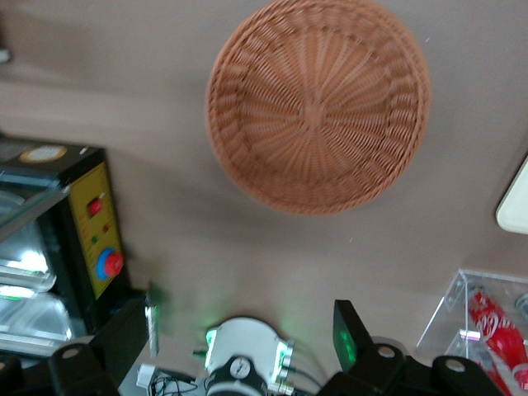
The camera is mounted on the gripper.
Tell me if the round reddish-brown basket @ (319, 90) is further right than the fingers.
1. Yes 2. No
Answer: 1.
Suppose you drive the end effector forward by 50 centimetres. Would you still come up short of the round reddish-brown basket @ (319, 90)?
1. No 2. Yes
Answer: 1.
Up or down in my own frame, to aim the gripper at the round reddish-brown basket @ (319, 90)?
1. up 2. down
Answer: 1.
